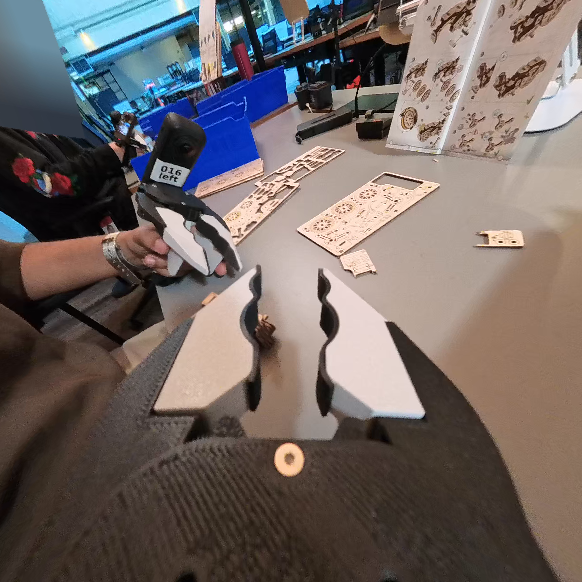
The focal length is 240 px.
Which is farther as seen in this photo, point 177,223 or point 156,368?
point 177,223

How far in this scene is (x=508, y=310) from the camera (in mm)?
181

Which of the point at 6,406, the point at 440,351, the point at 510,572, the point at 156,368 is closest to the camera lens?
the point at 510,572

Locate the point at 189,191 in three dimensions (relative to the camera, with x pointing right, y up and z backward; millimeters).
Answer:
(-250, 247, -604)

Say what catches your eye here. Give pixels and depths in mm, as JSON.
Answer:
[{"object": "printed instruction sheet", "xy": [466, 75], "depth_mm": 300}, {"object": "small loose slotted panel", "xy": [359, 263], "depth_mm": 257}, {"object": "model", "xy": [264, 335], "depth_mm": 215}]

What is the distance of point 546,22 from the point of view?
0.777 feet

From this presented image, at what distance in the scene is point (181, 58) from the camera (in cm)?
474.3

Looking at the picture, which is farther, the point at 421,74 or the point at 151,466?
the point at 421,74

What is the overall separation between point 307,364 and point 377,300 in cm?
8.6

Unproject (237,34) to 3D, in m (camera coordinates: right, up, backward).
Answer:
(-0.932, 4.470, -4.254)

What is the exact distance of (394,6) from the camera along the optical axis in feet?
1.186

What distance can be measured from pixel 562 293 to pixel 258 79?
1000mm

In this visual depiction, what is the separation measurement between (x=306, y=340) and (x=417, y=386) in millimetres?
151

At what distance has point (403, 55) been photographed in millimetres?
1698

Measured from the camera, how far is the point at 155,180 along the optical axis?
302 mm

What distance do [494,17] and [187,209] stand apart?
402 millimetres

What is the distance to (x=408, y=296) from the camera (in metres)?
0.215

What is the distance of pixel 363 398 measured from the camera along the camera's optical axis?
0.216ft
